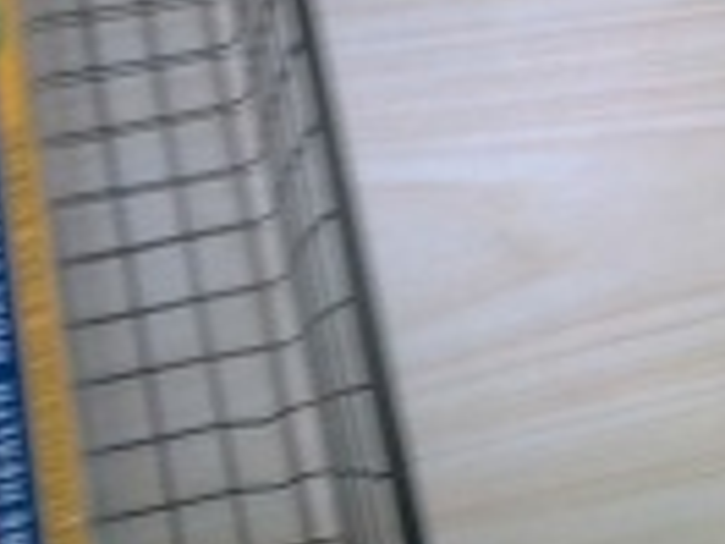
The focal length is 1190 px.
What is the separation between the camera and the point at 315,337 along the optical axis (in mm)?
240

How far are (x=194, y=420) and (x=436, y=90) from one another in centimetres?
8.8

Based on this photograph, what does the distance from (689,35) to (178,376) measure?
139 mm

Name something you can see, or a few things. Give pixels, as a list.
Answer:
- basket [321,304]

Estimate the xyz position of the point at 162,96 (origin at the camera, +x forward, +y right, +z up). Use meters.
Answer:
(0.249, -0.043, 0.038)

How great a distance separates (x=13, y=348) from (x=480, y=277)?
12.1 centimetres

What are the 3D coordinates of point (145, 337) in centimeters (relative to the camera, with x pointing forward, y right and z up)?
(24.2, -4.4, -1.3)

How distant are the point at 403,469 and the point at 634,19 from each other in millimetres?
149

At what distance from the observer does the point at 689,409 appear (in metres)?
0.26

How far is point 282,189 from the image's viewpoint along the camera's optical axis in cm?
25.1

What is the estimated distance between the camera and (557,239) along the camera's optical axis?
10.34 inches

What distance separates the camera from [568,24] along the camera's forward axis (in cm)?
27.0

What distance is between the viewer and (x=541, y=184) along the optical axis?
0.864 ft

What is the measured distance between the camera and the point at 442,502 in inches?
9.83

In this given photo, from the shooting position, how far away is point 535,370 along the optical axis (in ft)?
0.84
